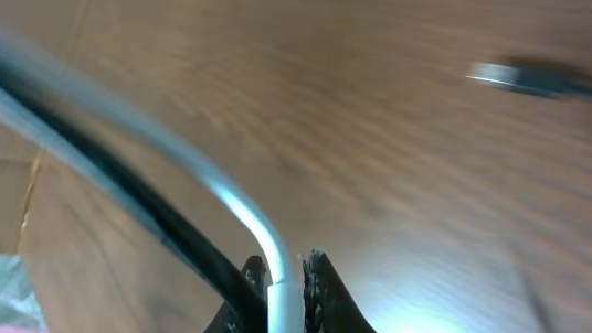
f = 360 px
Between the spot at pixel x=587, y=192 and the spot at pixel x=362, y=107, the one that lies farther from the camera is the spot at pixel x=362, y=107.
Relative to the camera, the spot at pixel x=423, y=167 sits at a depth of 0.24 m.
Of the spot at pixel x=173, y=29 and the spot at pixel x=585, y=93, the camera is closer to the spot at pixel x=585, y=93.
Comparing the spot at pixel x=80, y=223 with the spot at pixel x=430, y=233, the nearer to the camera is the spot at pixel x=430, y=233.
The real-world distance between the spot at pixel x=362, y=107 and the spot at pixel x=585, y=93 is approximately 0.13 m.
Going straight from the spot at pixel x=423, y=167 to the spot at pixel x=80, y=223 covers 0.53 m.
